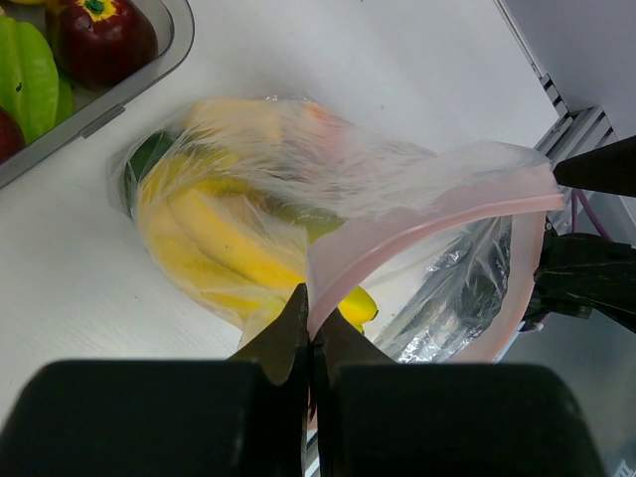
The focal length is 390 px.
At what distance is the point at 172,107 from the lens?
362mm

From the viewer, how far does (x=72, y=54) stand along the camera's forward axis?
0.904 ft

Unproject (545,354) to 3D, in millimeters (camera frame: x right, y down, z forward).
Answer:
(328, 163, 558)

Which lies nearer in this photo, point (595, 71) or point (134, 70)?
point (134, 70)

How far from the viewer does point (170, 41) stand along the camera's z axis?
286 millimetres

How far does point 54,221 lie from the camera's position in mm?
327

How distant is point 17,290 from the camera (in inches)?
12.51

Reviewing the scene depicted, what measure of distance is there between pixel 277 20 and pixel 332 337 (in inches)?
15.86

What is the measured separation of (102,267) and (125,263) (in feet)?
0.062

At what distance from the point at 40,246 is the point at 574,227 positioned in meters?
0.661

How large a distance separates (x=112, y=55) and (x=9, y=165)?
0.104 metres

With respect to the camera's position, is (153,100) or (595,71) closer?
(153,100)

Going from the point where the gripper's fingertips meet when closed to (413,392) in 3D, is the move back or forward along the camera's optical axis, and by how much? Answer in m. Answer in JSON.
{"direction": "back", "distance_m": 0.117}

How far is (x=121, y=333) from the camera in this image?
34.8 cm

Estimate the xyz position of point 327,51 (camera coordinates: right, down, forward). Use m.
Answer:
(0.009, -0.209, 0.422)

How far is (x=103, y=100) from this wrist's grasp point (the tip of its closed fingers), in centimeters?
22.4

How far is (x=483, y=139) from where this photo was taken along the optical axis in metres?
0.510

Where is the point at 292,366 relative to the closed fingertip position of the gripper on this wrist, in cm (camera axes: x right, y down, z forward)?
(-0.3, 0.4, -7.7)

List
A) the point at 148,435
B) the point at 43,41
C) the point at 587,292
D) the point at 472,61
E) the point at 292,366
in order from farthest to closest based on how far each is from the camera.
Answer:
1. the point at 472,61
2. the point at 587,292
3. the point at 43,41
4. the point at 292,366
5. the point at 148,435

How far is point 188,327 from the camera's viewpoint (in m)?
0.370

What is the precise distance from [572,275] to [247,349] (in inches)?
16.62

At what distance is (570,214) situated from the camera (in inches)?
22.38

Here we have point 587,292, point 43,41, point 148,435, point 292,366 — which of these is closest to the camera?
point 148,435

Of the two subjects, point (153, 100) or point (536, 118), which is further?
point (536, 118)

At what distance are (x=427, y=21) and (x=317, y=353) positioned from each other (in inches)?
19.99

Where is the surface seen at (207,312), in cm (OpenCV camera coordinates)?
(-10.9, 6.9, 37.7)

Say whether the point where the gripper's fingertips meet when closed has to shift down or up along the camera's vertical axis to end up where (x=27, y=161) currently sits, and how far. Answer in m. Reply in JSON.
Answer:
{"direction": "up", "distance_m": 0.072}
